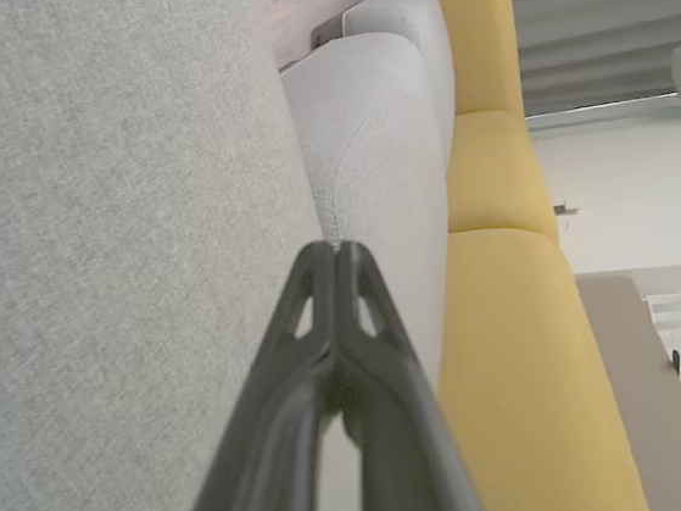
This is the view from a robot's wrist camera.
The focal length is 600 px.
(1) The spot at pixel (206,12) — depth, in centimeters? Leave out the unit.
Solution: 26
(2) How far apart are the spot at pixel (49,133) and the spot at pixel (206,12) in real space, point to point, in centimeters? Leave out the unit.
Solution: 13
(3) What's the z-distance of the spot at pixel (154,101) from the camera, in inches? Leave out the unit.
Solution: 8
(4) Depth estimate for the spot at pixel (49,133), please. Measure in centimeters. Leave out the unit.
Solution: 16
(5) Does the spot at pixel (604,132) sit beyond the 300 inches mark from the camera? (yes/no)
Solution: No
